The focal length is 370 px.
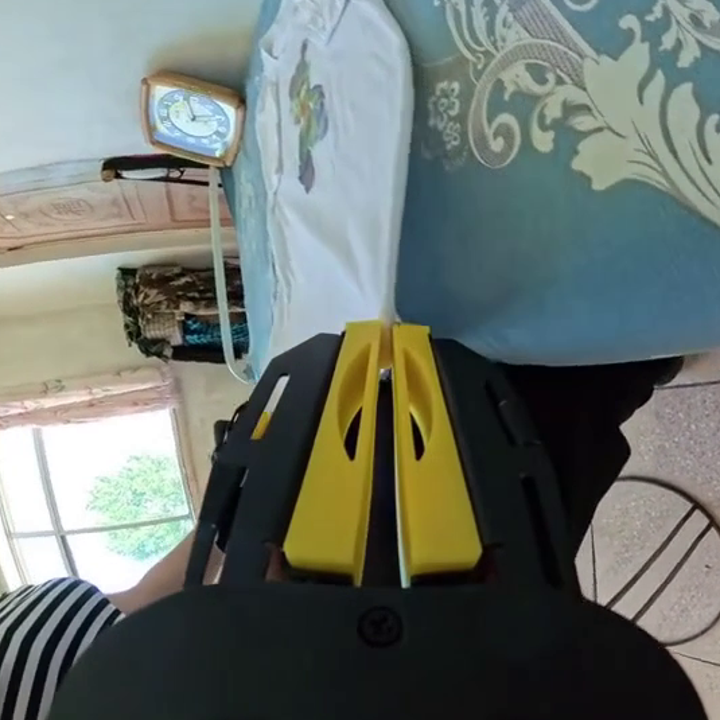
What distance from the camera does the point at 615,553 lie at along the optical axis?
0.75m

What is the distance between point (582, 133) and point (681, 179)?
63 mm

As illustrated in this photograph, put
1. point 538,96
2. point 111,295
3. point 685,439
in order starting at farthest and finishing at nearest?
point 111,295 > point 685,439 > point 538,96

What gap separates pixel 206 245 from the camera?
8.816 feet

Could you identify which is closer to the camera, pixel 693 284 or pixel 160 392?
pixel 693 284

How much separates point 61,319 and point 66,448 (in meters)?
1.33

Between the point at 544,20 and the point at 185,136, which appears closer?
the point at 544,20

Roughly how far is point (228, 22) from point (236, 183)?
2.233ft

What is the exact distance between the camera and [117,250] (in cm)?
239.2

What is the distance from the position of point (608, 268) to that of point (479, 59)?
0.18 m

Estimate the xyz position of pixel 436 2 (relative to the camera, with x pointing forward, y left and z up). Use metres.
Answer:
(0.232, -0.064, 0.312)

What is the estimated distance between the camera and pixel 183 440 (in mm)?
3542

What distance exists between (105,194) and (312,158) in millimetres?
1963

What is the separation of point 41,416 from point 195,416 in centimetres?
165.7

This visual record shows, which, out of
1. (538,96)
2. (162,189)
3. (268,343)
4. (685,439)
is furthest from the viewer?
(162,189)

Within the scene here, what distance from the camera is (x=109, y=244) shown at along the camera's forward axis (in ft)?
7.73

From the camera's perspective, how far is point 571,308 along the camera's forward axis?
0.666 ft

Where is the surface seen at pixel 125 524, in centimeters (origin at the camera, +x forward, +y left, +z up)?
(340.2, 250.7, -178.0)

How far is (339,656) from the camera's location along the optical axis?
44 mm

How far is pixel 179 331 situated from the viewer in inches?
113.96

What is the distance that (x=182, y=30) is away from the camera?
837 mm

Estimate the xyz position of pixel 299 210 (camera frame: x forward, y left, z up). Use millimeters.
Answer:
(636, 110, 265)

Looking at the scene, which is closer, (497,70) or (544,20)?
(544,20)
